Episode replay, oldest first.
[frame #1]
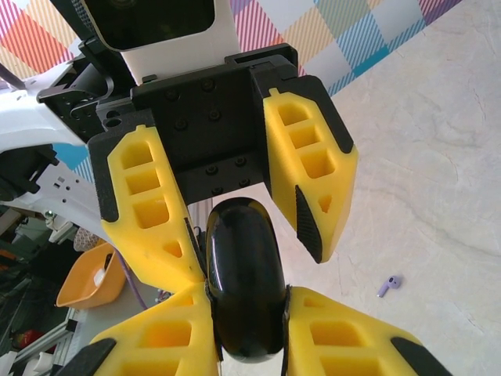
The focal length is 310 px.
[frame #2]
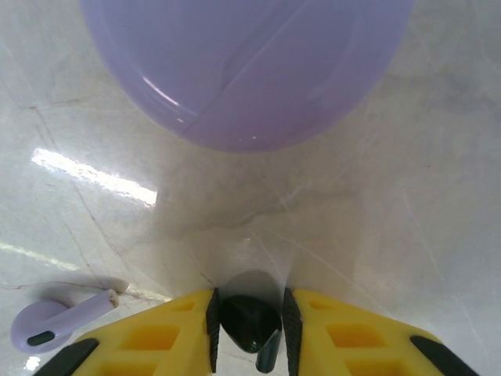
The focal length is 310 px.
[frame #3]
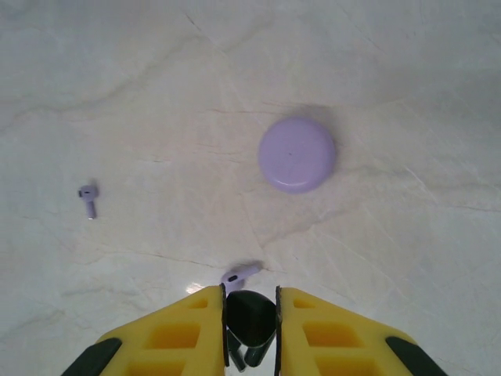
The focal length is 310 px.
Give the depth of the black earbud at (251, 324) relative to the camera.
9 cm
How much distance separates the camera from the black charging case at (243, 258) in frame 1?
8 cm
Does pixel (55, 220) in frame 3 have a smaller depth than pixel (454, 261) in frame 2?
Nope
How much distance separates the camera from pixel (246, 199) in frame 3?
23 cm
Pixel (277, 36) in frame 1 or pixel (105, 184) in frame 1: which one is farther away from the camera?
Pixel (277, 36) in frame 1
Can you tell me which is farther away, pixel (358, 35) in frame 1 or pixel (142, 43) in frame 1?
Pixel (358, 35) in frame 1
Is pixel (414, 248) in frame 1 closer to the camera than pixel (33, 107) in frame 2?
Nope
